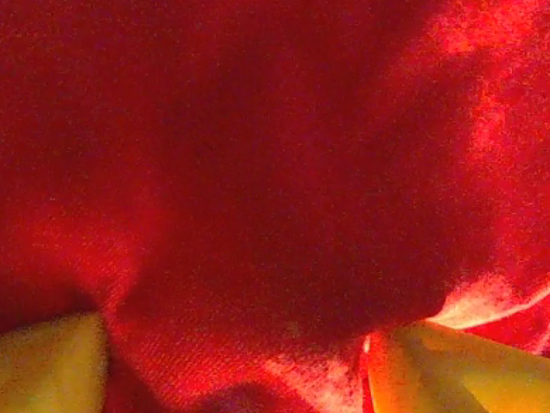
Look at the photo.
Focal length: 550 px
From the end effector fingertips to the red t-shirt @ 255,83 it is 4.4 cm.
